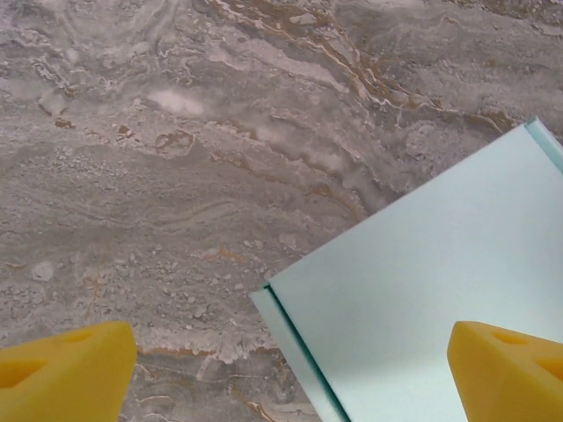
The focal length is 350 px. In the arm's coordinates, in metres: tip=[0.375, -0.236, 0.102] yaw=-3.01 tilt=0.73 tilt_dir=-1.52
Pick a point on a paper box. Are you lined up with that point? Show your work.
Paper box: at (422, 300)
Going straight down, the gripper lands at: (279, 328)
Error right in the picture: about 0.055 m
Error up in the picture: about 0.012 m
Picture right, in the arm's axes = (cos(yaw), sin(yaw)) = (cos(-3.01), sin(-3.01)) = (-0.991, -0.131)
Picture up, in the arm's axes = (-sin(yaw), cos(yaw)) = (0.131, -0.991)
Move = error right * picture right + error up * picture up = 0.055 * (-0.991, -0.131) + 0.012 * (0.131, -0.991) = (-0.053, -0.019) m
New position = tip + move = (0.375, -0.236) + (-0.053, -0.019) = (0.322, -0.255) m
Distance to move = sqrt((-0.053)^2 + (-0.019)^2) = 0.056 m
Lined up (within 0.02 m)? 0.056 >= 0.02, so no
